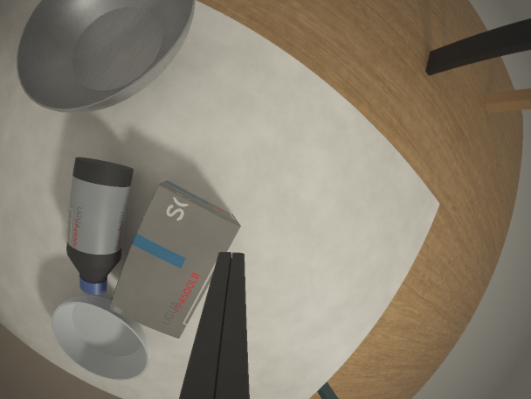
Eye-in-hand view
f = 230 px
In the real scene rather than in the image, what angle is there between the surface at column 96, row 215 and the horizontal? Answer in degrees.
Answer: 23
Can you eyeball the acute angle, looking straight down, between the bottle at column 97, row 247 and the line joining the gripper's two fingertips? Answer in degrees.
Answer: 77
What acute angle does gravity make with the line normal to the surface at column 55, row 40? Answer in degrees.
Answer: 52
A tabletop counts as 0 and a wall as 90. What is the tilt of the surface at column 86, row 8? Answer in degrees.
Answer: 47
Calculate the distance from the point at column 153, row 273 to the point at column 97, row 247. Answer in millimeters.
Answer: 53
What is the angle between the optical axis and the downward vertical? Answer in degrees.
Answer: 18
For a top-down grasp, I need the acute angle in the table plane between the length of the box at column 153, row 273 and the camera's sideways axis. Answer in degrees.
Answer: 60
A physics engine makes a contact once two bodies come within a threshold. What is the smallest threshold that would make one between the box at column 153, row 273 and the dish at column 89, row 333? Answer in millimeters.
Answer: 15
